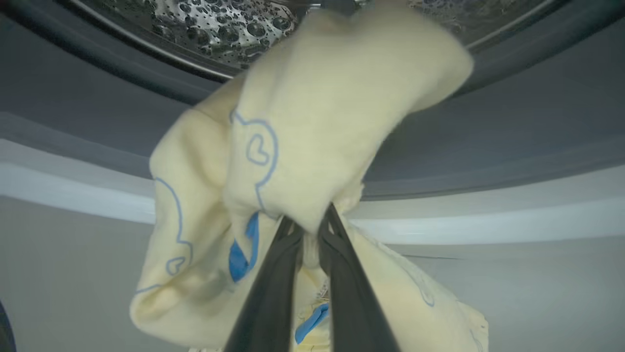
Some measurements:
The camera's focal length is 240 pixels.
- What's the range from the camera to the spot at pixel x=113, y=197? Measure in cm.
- About 19.9 cm
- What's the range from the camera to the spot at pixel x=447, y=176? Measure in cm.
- About 14.1 cm
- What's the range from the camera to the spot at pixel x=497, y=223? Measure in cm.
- About 18.6 cm
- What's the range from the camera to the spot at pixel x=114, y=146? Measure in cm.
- About 13.6 cm
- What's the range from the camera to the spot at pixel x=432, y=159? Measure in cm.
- About 14.8 cm
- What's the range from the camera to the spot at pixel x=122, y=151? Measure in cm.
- About 13.9 cm
